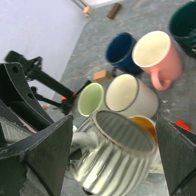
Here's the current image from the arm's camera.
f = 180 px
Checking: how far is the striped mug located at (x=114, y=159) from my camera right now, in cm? 17.2
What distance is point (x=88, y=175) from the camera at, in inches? 6.5
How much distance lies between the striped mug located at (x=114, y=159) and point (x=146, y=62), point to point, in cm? 26.1
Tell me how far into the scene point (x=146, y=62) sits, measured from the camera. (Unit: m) 0.377
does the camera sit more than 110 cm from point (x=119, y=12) No.
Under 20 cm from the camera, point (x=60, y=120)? Yes.
